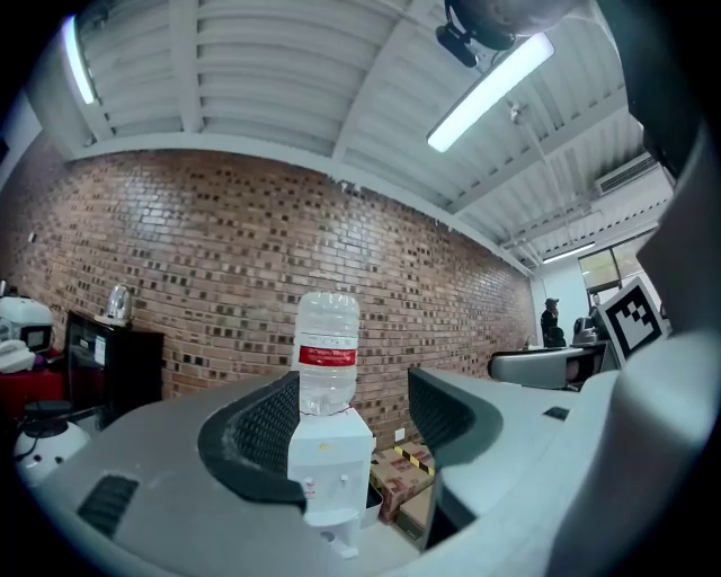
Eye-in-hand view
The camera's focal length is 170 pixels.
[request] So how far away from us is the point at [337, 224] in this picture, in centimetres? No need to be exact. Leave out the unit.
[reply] 123
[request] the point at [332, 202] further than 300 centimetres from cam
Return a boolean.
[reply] False
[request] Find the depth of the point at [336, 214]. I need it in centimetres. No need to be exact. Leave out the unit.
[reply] 125
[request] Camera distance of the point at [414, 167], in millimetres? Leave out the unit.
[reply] 1640
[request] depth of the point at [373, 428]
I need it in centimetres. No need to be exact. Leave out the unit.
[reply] 98
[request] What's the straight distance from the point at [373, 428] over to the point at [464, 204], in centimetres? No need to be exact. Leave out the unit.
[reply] 265
